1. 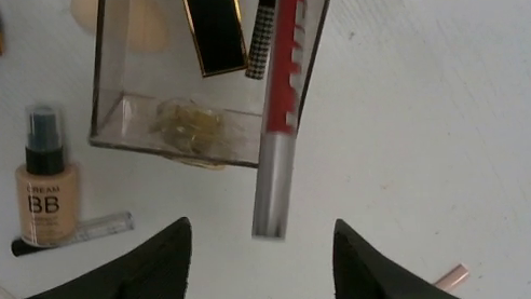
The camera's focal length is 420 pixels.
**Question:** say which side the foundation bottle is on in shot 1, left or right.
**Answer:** Left

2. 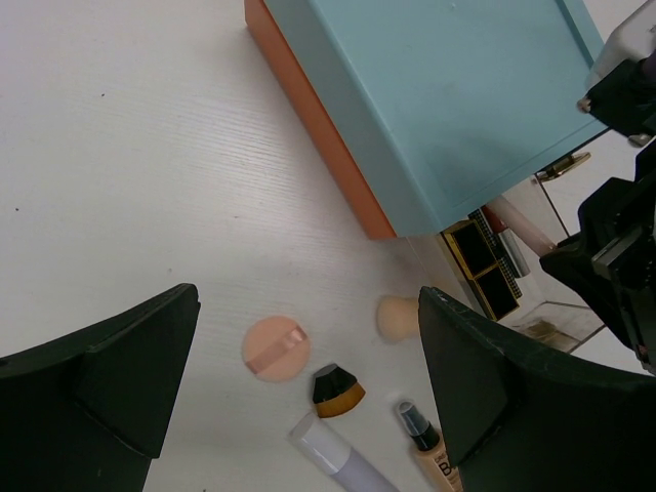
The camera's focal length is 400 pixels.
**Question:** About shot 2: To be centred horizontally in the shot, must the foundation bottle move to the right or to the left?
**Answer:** Left

